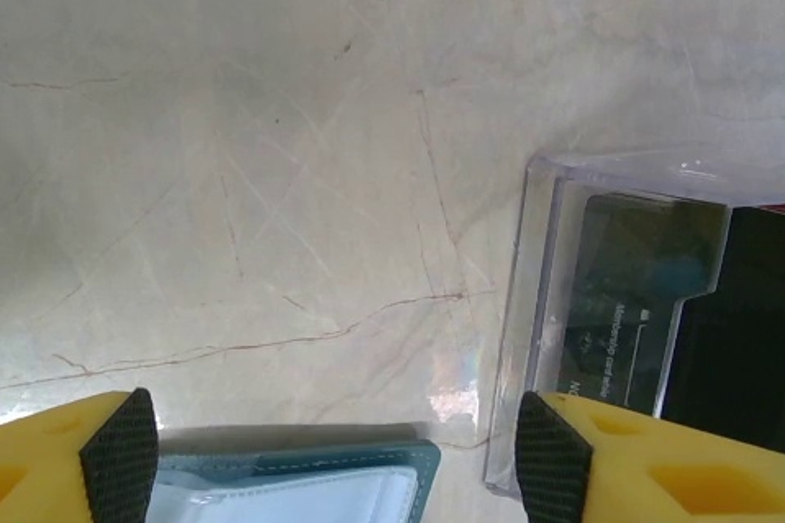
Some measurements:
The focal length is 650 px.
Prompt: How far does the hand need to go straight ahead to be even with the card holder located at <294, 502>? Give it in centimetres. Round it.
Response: 3

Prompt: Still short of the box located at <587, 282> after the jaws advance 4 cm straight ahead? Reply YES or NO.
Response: YES.

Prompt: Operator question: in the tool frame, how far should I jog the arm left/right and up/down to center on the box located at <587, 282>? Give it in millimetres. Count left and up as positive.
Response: [-71, -32]

